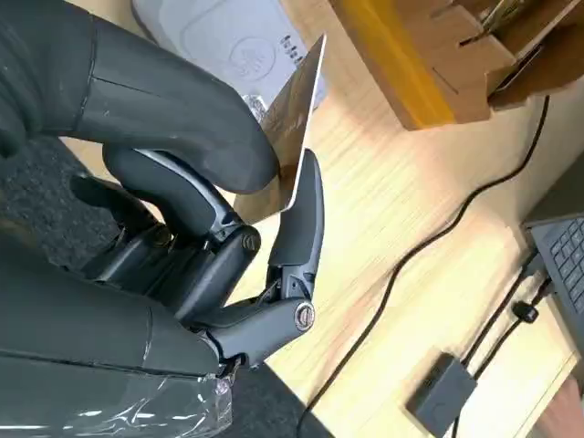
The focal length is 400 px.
The 3D distance between the spot at (430, 249) and the spot at (504, 408) comes to 21 centimetres.
Relative to the camera, the spot at (430, 249) sits at a depth of 39 centimetres.
The distance from the camera to the spot at (356, 234) is 36 centimetres.
Relative to the camera, the spot at (504, 408) sits at a depth of 44 centimetres.
